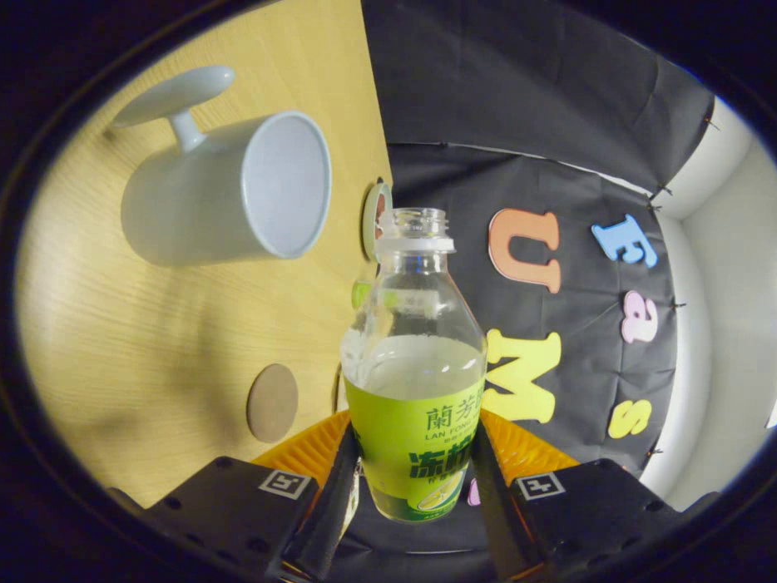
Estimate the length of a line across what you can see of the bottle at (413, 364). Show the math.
True span ≈ 5.5 cm
Edges: (342, 369), (485, 361)
Span in the image = sqrt((485 - 342)^2 + (369 - 361)^2) = 143 px
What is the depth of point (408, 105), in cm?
63.5
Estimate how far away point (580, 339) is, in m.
0.797
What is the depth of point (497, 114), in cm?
65.8
